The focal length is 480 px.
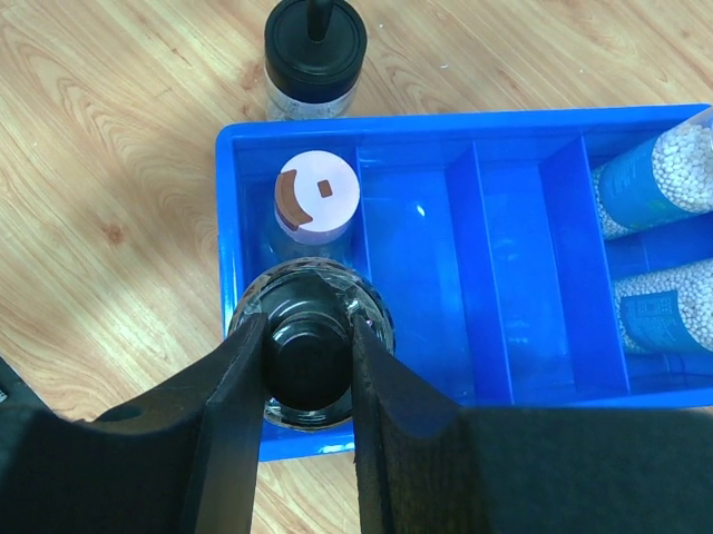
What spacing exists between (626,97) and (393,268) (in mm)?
267

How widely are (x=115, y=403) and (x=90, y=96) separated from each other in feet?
0.779

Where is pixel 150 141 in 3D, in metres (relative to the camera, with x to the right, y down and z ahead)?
(-0.161, -0.098, 0.364)

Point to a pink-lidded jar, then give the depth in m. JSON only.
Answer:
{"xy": [315, 194], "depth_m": 0.261}

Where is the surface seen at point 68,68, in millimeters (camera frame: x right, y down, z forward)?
(-229, -158, 363)

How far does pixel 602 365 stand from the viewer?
1.143 ft

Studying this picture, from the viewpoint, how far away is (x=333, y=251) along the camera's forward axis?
1.053 feet

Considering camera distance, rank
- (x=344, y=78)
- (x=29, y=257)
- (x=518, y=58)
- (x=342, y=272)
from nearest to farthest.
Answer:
(x=342, y=272) < (x=344, y=78) < (x=29, y=257) < (x=518, y=58)

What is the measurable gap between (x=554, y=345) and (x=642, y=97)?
0.791ft

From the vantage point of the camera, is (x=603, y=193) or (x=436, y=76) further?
(x=436, y=76)

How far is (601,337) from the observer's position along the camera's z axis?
34.8cm

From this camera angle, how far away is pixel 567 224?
1.227ft

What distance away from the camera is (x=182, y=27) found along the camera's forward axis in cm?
38.3

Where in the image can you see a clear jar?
(309,367)

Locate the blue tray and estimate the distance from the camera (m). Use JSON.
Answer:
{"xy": [516, 256], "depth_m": 0.392}

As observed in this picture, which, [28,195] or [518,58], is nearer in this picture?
[28,195]

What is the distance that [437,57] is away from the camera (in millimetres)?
414

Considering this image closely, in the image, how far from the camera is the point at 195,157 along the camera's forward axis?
1.207 feet

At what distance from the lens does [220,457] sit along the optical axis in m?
0.079

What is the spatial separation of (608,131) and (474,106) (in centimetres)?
11.1
